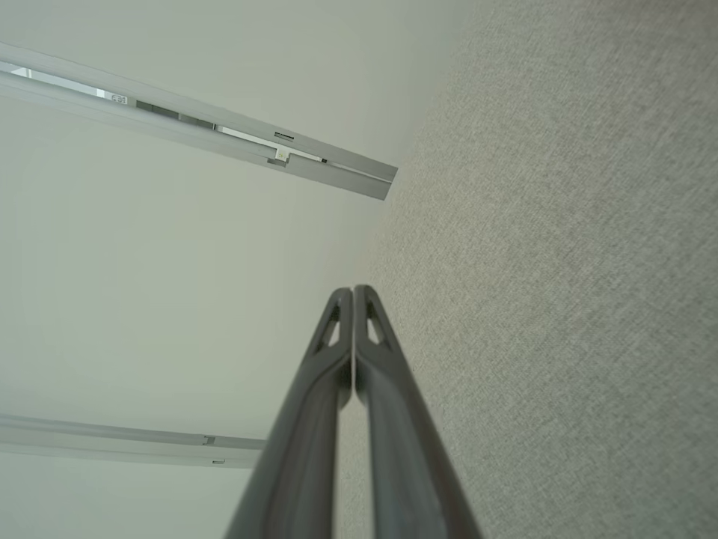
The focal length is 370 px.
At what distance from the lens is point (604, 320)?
0.154m

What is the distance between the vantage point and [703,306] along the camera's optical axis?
12.4 cm

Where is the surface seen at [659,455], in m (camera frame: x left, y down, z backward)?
(-0.102, 0.064, -0.128)

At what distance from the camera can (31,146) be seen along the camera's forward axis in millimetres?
612

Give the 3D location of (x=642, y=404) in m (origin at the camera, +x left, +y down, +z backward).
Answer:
(-0.101, 0.048, -0.136)

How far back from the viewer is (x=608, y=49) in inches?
6.95

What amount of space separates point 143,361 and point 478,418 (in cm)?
100.5

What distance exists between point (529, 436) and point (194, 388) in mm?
1067

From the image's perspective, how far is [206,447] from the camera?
1.171 metres

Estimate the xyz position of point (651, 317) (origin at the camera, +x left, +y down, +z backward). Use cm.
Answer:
(-10.6, 1.8, -13.8)

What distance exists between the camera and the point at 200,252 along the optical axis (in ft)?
2.586

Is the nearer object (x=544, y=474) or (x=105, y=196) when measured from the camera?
(x=544, y=474)

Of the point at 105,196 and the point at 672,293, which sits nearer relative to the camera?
the point at 672,293

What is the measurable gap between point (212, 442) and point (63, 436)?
0.447 meters

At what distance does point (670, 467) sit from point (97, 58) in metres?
0.792

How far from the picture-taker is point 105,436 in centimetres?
109.3

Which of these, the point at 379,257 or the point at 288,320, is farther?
the point at 288,320

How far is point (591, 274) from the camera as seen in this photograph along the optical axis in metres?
0.163

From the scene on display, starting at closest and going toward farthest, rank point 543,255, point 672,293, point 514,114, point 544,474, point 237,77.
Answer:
point 672,293, point 544,474, point 543,255, point 514,114, point 237,77

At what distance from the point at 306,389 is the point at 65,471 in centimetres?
131.5

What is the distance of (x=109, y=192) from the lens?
0.681 m

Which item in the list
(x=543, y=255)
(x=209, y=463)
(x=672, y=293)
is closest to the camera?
(x=672, y=293)

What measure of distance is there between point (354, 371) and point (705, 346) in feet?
0.393
